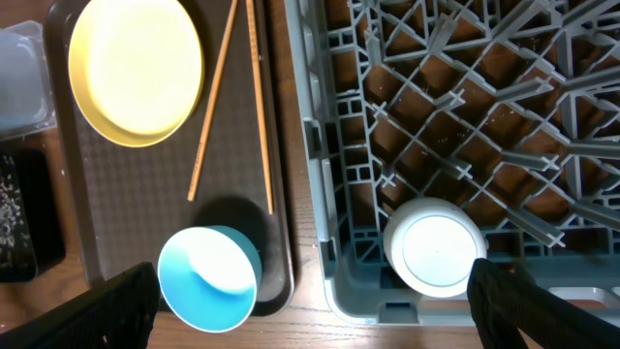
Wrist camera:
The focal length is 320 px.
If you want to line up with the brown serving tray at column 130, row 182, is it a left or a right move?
left
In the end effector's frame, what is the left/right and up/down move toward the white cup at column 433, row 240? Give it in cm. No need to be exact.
right 8 cm; down 5 cm
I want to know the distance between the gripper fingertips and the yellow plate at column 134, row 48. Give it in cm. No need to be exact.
39 cm
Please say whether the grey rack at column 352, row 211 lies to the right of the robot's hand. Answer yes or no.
yes
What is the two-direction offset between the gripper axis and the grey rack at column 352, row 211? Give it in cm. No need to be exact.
right 5 cm; down 10 cm
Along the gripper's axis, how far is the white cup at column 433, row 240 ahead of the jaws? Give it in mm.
92 mm
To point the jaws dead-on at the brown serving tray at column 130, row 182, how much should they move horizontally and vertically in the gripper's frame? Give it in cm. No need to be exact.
left 23 cm; down 11 cm
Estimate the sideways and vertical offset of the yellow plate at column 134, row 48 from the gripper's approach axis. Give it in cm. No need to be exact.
left 21 cm; up 5 cm
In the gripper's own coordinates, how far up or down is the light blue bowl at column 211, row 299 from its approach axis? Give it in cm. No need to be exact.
down 22 cm
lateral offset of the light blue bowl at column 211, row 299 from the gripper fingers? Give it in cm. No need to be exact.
left 11 cm
